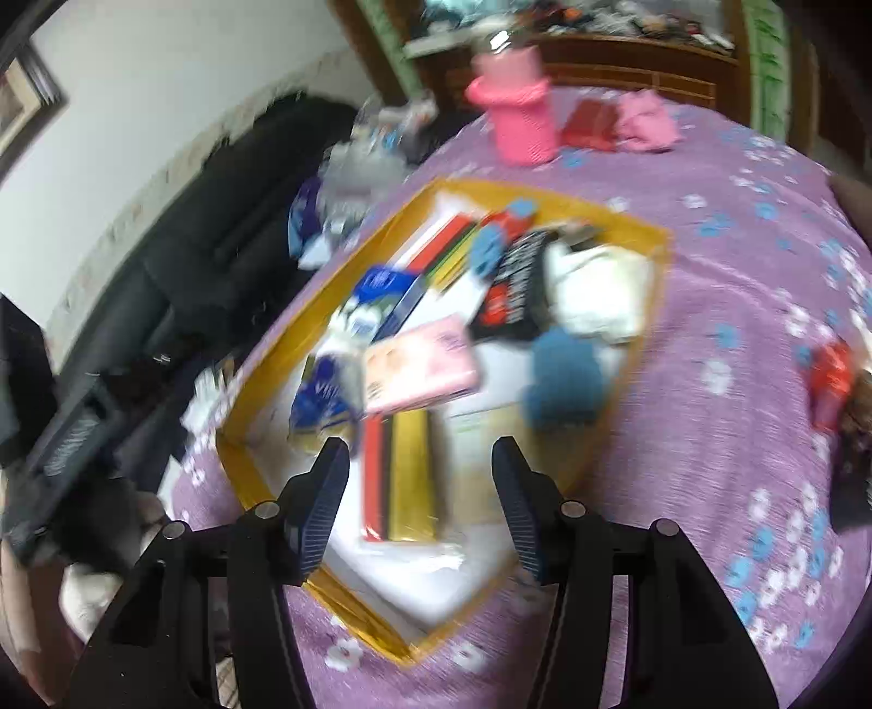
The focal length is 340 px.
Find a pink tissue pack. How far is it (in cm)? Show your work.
Position in the image: (419, 367)
Endpoints: (365, 384), (473, 350)
Apparent size = √((473 - 365)² + (384 - 350)²) = 113 px
Actual size ≈ 7.1 cm
Distance from the camera = focal length · actual size / apparent size = 340 · 7.1 / 113 = 21.4 cm
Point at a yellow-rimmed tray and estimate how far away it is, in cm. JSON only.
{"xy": [579, 446], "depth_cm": 16.8}
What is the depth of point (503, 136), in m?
0.314
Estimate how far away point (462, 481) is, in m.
0.181
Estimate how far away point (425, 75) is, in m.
0.977
